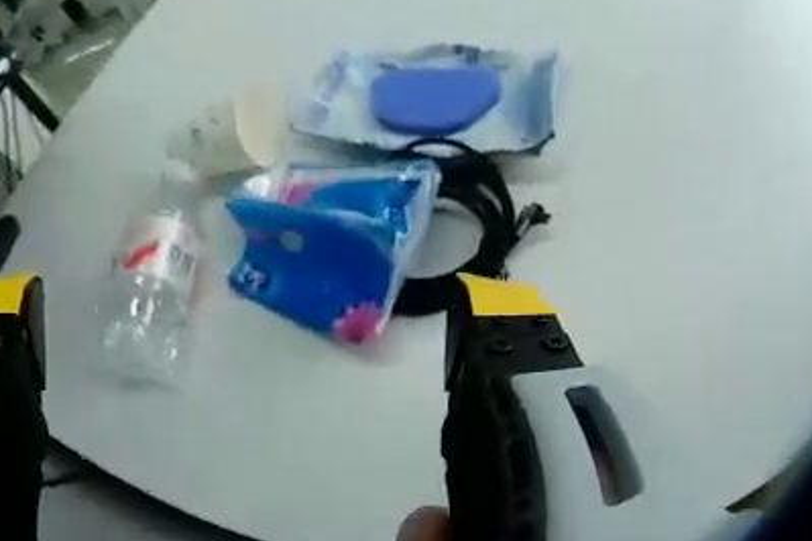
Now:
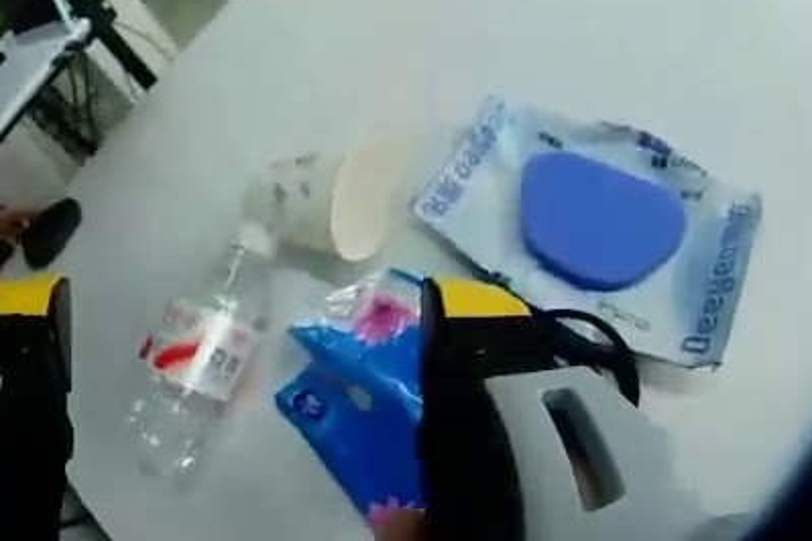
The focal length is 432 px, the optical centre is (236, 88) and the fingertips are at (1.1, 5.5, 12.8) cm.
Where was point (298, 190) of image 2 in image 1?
[209, 122]
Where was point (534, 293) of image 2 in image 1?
[394, 143]
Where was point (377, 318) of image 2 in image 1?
[291, 197]
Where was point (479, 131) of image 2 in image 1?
[332, 69]
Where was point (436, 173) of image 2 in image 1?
[307, 103]
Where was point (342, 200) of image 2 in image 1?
[243, 120]
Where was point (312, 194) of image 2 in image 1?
[220, 122]
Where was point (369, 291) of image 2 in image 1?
[278, 179]
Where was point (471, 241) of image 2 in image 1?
[342, 132]
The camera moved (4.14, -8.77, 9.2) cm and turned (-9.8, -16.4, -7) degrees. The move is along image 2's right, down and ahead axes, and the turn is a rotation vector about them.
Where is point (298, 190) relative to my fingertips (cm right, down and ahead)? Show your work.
In image 1: (209, 122)
Lens distortion: small
With the camera's turn undone = (209, 122) rotated by (9.8, 16.4, 7) degrees = (335, 52)
Parallax in y = 52 - 190 = -138 px
Pixels from centre = 52 - 88 = -36 px
Depth = (focal length × move down - pixels from centre × move ahead) / parallax = (432 × (-8.77) - (-36) × 9.2) / (-138) = (-3788.64 - (-331.2)) / (-138) = -3457.44 / (-138) = 25.1 cm
Right of the camera ≈ 3.7 cm
Down from the camera ≈ 6.1 cm
Offset = (right, down, depth) - fingertips = (3.7, 6.1, 25.1) - (1.1, 5.5, 12.8) = (2.6, 0.6, 12.3) cm
If I closed now, would that point be between the fingertips? no
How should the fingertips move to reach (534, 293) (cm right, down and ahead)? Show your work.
In image 1: (394, 143)
Lens distortion: too large to triangulate
Depth by eye ≈ 15.6 cm
Right of the camera ≈ 14.6 cm
Down from the camera ≈ 10.1 cm
Offset = (right, down, depth) - fingertips = (14.6, 10.1, 15.6) - (1.1, 5.5, 12.8) = (13.5, 4.6, 2.8) cm
If I closed now, would that point be between the fingertips? no
